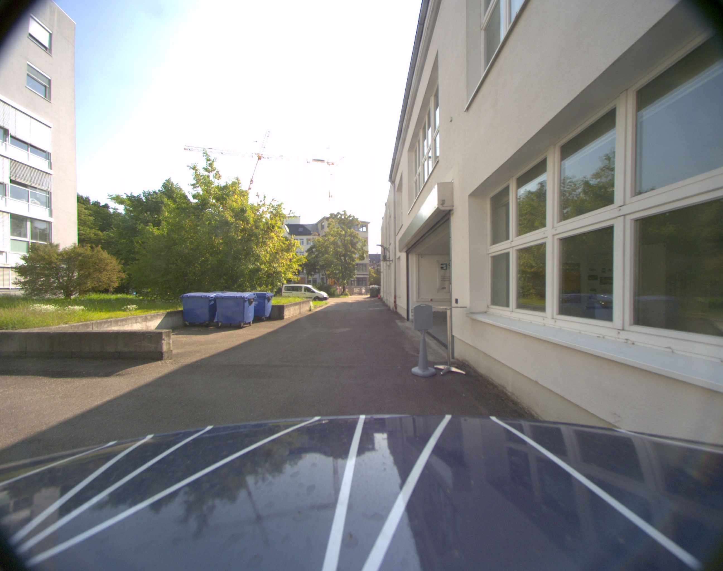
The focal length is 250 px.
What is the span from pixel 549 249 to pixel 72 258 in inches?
807

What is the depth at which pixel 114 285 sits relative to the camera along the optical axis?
48.7 feet

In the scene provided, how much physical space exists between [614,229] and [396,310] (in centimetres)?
1411

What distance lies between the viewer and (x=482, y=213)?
14.5 ft

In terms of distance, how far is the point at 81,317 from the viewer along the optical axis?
7.47 metres

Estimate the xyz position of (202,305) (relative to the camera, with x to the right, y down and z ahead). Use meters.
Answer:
(-5.99, 0.63, 9.51)

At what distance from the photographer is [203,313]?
9.55 meters

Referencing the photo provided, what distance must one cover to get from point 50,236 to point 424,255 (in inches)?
928

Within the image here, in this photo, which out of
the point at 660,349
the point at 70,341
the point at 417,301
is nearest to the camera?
the point at 660,349

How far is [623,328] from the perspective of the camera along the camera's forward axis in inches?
80.5

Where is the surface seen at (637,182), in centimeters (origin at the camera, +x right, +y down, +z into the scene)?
(211, -81, 195)

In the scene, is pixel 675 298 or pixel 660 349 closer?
pixel 660 349

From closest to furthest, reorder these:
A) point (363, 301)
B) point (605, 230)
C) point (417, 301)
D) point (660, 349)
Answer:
point (660, 349), point (605, 230), point (417, 301), point (363, 301)

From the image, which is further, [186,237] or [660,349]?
[186,237]

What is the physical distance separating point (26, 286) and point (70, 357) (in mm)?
13701

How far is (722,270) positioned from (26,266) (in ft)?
80.7

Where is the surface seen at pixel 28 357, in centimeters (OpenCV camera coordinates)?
(-653, 135, 495)

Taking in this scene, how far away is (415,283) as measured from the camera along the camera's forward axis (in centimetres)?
1157

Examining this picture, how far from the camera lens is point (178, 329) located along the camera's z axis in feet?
31.4

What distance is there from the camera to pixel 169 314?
384 inches

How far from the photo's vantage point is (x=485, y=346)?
14.1ft

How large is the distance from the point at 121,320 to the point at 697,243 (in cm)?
1496

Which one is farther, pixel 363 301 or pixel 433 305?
pixel 363 301
